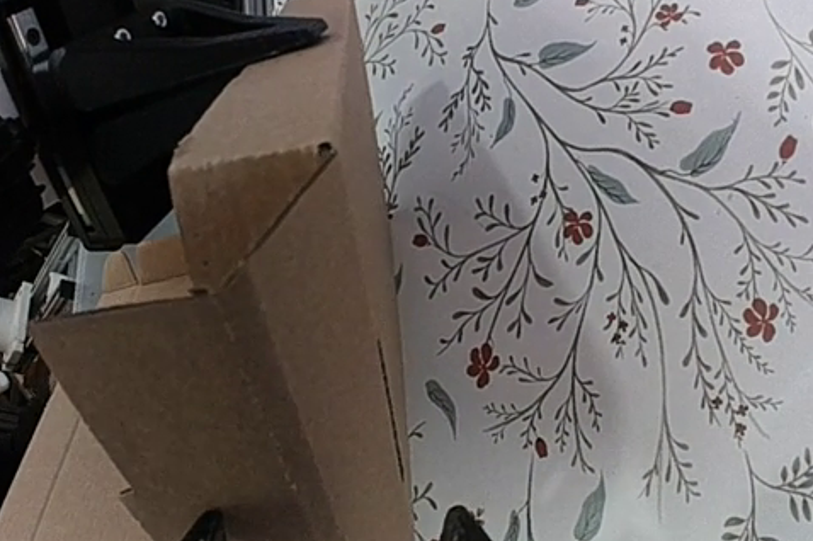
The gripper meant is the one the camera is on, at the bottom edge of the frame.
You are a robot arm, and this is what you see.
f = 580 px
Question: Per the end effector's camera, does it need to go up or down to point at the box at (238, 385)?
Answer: Up

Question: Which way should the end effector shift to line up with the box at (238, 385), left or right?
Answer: Left

